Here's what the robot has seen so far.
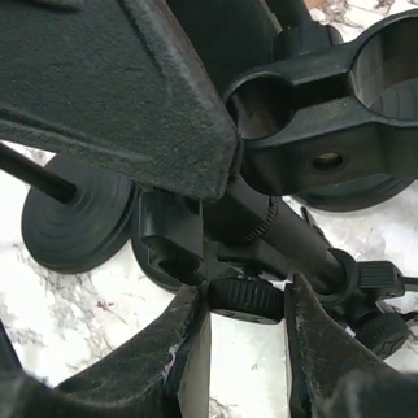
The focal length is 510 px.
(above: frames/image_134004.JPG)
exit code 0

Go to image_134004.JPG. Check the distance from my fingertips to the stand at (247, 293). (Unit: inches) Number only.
0.8

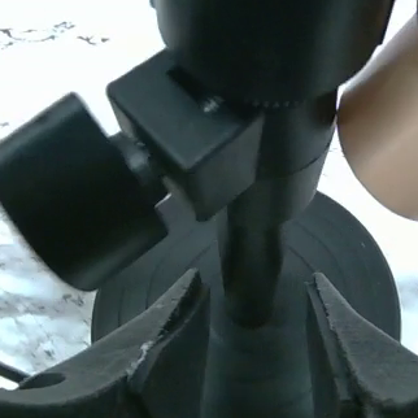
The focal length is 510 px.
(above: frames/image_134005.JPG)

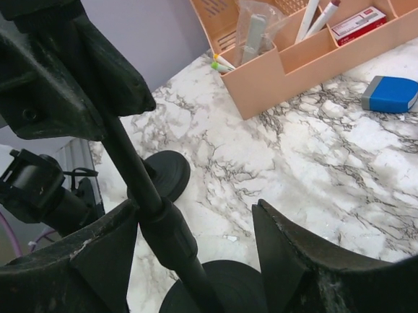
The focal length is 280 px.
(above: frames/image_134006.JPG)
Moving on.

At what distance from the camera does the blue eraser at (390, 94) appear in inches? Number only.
13.0

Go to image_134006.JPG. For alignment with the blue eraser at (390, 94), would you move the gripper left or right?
right

